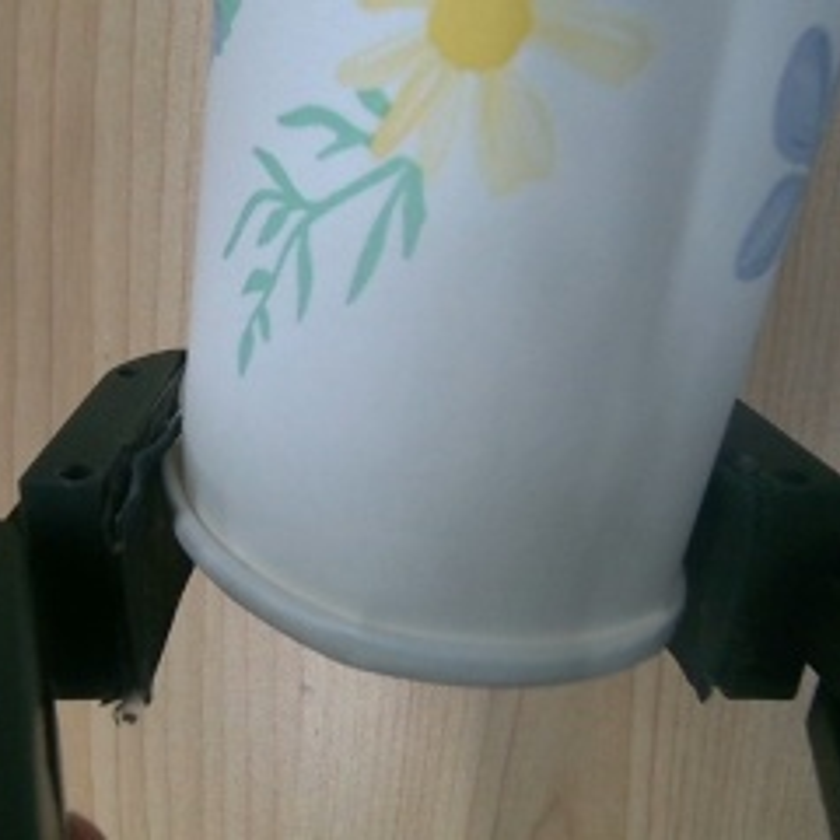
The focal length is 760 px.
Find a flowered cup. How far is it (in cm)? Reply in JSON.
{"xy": [505, 169], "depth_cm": 5.5}
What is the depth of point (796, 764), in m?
0.135
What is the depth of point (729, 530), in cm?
7.7
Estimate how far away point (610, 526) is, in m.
0.068
